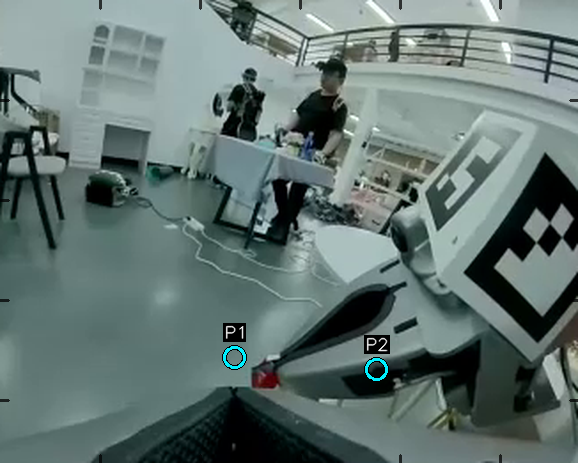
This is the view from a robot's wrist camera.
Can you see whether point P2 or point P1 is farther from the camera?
Out of point P2 and point P1, the one further from the camera is point P1.
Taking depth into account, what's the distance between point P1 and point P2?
The actual distance between point P1 and point P2 is close to 1.037 m.
